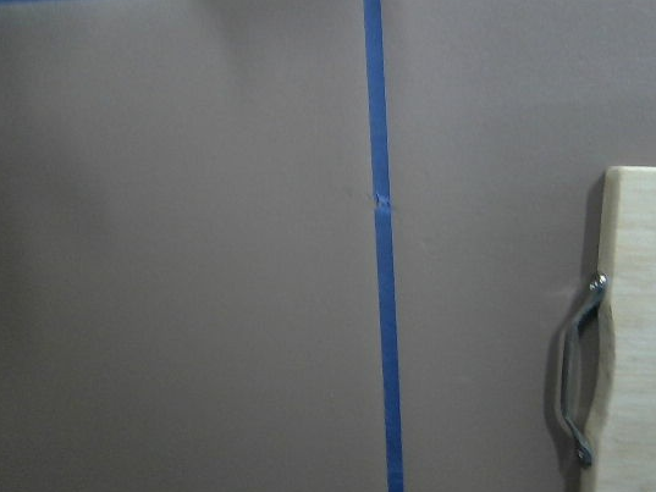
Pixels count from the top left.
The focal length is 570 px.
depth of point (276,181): 35 cm
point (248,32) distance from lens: 34 cm
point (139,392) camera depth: 36 cm
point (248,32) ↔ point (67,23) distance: 11 cm
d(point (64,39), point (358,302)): 24 cm
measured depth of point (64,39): 34 cm
